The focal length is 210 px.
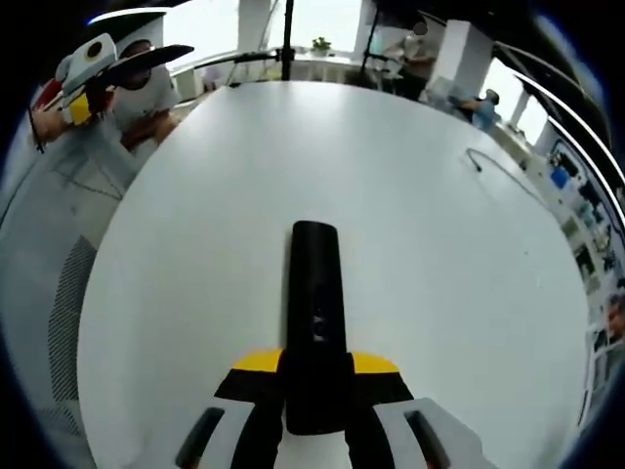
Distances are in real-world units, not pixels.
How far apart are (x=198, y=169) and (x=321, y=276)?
0.21 m

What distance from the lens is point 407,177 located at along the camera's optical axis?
0.786 feet

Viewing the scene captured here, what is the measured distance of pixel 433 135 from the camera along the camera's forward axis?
0.36 m

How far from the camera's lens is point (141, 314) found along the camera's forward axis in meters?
0.12

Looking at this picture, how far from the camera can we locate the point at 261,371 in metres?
0.08

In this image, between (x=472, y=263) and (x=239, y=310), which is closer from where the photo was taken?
(x=239, y=310)

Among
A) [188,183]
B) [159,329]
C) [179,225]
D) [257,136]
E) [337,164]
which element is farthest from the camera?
[257,136]

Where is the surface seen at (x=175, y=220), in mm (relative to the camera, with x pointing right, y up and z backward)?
(-136, 30, -170)

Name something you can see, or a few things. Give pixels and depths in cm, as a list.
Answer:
- remote (314,322): 11.2 cm
- white worktop (439,245): 18.2 cm

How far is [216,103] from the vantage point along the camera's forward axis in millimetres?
366

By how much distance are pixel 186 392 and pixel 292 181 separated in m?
0.21

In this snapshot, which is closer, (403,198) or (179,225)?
(179,225)

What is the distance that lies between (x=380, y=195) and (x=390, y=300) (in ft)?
0.38

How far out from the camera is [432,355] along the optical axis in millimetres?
125

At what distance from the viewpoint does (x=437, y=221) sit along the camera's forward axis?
20.1cm

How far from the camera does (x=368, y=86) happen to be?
1.57 meters

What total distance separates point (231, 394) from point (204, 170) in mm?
237

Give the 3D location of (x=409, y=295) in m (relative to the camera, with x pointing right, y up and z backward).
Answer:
(0.077, -0.036, -0.151)
